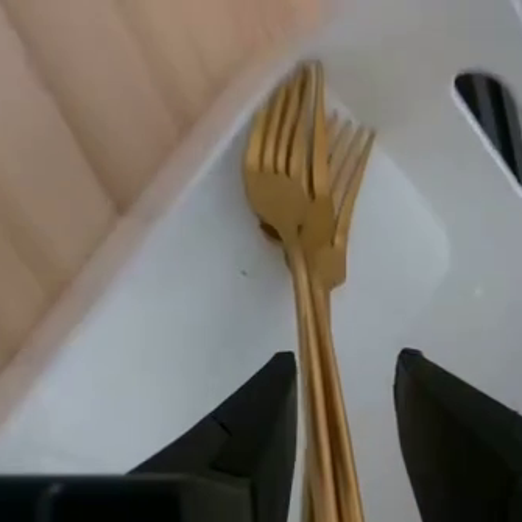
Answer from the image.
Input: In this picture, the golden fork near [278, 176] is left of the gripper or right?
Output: Left
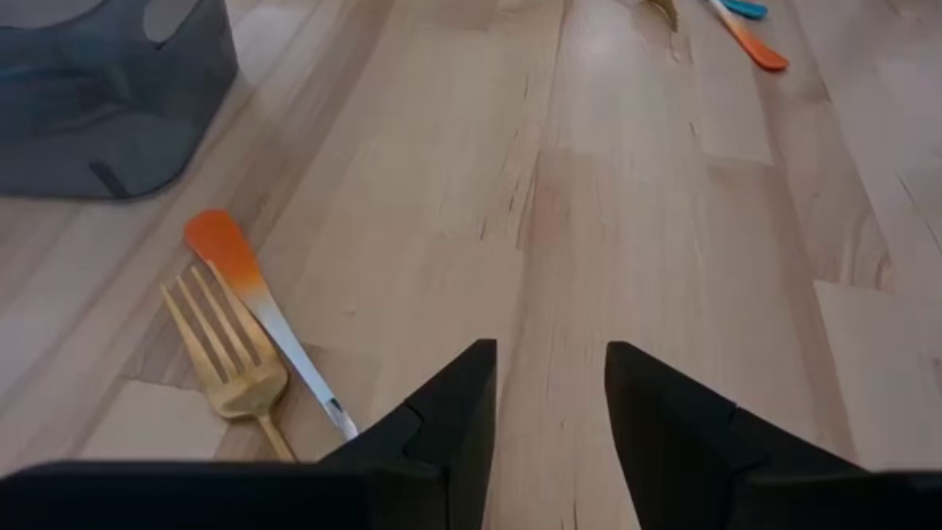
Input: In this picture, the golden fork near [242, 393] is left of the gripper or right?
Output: Left
